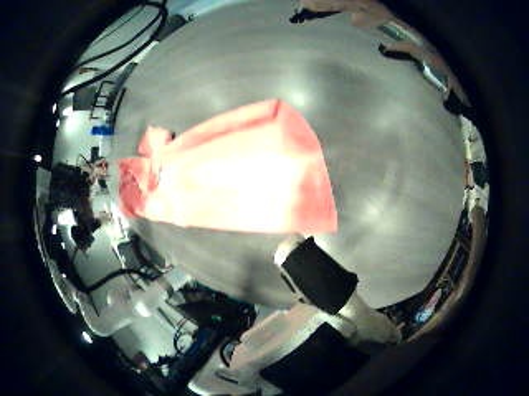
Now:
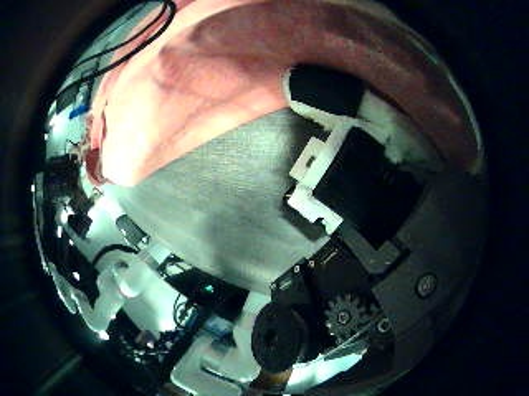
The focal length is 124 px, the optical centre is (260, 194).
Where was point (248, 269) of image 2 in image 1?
[265, 285]
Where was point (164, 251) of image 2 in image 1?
[181, 281]
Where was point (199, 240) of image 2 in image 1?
[235, 267]
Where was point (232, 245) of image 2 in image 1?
[259, 268]
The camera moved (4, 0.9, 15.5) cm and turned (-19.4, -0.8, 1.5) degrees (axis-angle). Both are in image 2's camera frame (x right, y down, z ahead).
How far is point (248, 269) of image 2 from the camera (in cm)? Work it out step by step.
Match in image 1: (265, 285)
Lens distortion: too large to triangulate
Depth ≈ 17.2 cm
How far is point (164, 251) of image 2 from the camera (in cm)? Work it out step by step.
Match in image 1: (181, 281)
Lens distortion: too large to triangulate
Depth ≈ 40.2 cm
